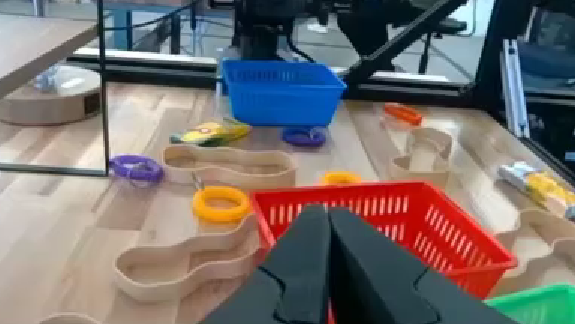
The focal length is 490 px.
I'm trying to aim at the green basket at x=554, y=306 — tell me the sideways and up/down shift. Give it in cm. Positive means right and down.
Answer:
(+16.2, +14.0)
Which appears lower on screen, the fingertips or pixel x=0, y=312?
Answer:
pixel x=0, y=312
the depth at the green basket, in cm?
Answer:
30.3
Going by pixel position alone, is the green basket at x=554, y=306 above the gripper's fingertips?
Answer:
no
